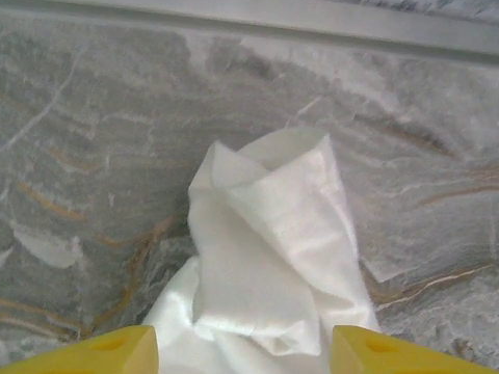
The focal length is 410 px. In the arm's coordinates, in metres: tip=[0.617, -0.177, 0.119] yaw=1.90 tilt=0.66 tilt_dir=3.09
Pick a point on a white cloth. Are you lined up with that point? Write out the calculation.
White cloth: pixel (245, 318)
Spot straight below the gripper: (209, 323)
Error right in the picture ~ 0.012 m
Error up in the picture ~ 0.001 m
Picture right, in the arm's axes = (cos(yaw), sin(yaw)) = (cos(1.90), sin(1.90)) = (-0.323, 0.946)
Picture up, in the arm's axes = (-sin(yaw), cos(yaw)) = (-0.946, -0.323)
Move = error right * picture right + error up * picture up = 0.012 * (-0.323, 0.946) + 0.001 * (-0.946, -0.323) = (-0.005, 0.011) m
Target = tip + move = (0.617, -0.177) + (-0.005, 0.011) = (0.612, -0.166) m
Length of the move = sqrt((-0.005)**2 + 0.011**2) = 0.012 m
Lined up (within 0.02 m)? 0.012 < 0.02, so yes
